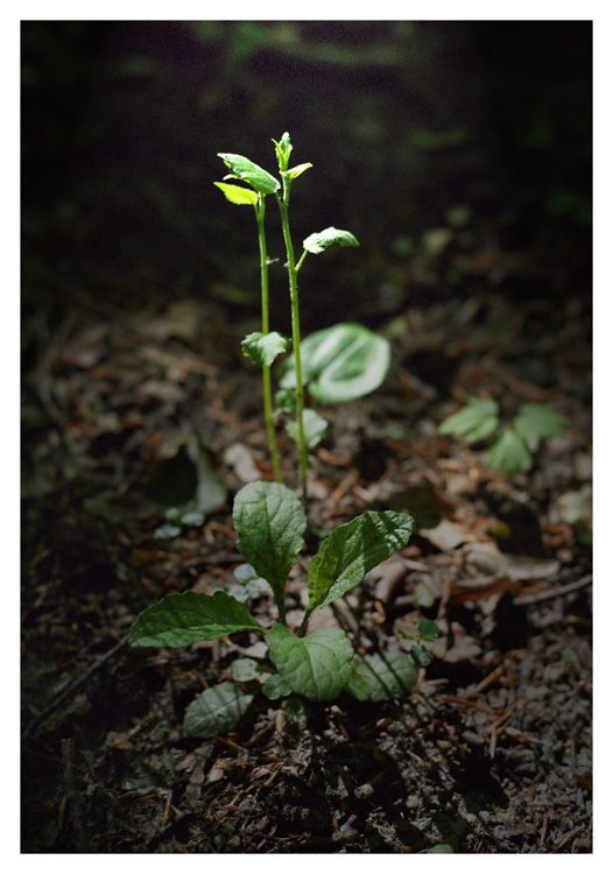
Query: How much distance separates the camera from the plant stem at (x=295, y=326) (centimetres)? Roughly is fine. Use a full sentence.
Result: In camera coordinates, the plant stem at (x=295, y=326) has a depth of 30 cm.
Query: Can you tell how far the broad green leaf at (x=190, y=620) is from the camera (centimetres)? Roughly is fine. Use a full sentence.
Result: The broad green leaf at (x=190, y=620) lies at roughly 28 cm from the camera.
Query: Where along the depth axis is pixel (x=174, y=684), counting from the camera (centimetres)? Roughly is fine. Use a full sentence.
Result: In camera coordinates, pixel (x=174, y=684) has a depth of 30 cm.
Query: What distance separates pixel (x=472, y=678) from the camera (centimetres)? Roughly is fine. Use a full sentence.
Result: Pixel (x=472, y=678) has a depth from the camera of 31 cm.
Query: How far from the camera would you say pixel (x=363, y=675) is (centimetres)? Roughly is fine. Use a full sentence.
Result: The z-distance from the camera to pixel (x=363, y=675) is 29 cm.
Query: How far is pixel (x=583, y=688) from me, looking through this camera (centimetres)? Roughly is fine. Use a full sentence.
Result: The camera sees pixel (x=583, y=688) at a depth of 32 cm.
